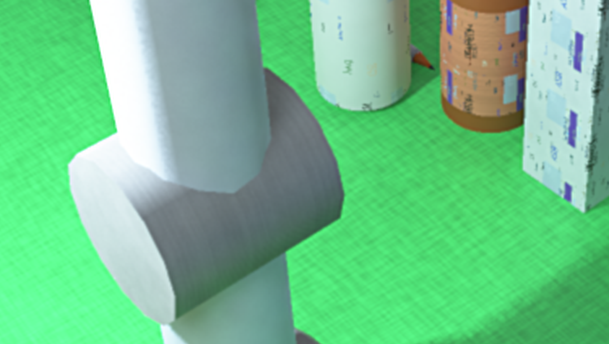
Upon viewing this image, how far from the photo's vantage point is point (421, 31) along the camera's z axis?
1.020 m

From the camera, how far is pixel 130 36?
55.6 centimetres

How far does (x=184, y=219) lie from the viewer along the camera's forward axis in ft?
1.983

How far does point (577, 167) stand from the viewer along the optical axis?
0.863 meters

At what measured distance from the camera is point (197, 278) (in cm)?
61.4

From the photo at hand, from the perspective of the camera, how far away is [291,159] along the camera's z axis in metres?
0.627

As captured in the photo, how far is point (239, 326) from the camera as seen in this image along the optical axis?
26.44 inches
